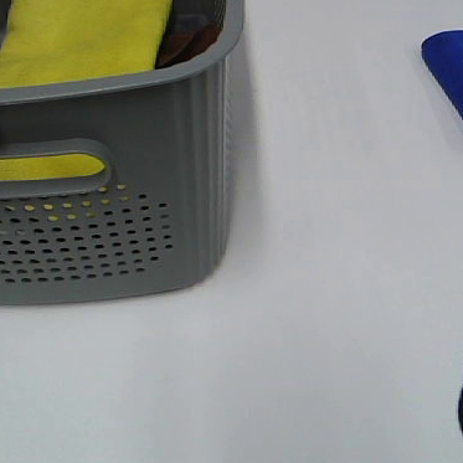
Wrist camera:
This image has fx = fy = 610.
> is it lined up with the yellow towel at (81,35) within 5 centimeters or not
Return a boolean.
False
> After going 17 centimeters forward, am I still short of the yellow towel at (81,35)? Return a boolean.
True
